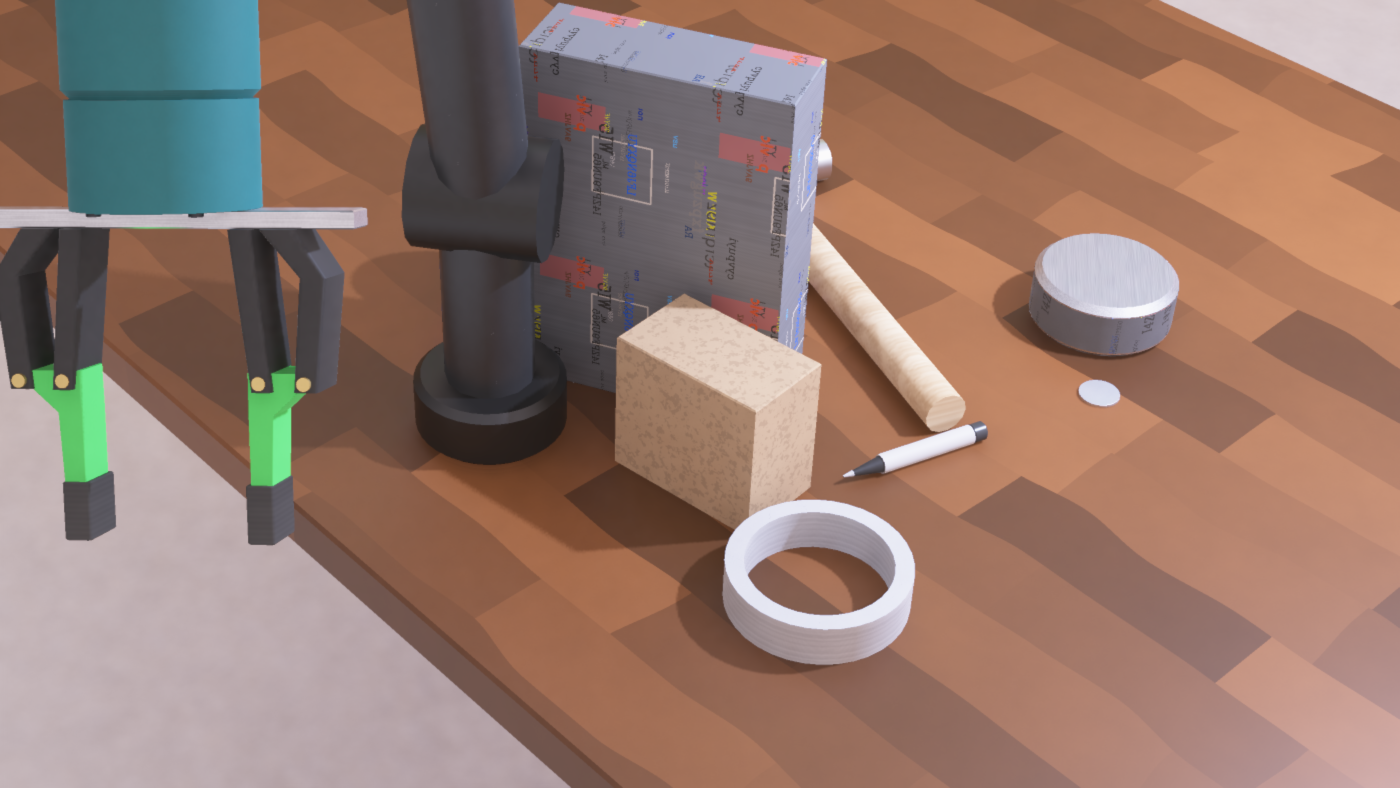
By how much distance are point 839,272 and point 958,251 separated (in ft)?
0.346

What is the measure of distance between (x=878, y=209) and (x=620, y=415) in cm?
30.7

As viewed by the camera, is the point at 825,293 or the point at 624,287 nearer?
the point at 624,287

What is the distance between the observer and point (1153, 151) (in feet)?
4.664

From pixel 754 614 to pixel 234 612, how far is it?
1179 mm

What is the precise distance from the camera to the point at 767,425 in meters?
1.064

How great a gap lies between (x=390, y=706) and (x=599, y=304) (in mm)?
944

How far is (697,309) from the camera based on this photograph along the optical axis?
1.114 m

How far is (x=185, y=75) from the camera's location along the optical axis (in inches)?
25.74

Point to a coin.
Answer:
[1099,393]

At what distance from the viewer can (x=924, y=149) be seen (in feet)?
4.634

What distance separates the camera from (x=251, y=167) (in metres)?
0.678

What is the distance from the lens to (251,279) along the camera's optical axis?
675 mm

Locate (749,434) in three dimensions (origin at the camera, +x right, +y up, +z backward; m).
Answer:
(0.025, -0.020, -1.059)

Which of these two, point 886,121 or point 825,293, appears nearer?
point 825,293

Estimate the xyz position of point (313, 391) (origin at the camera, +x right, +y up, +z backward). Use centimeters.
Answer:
(-12.4, 0.1, -67.9)

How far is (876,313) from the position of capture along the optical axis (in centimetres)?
121.9

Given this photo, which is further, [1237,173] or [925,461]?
[1237,173]
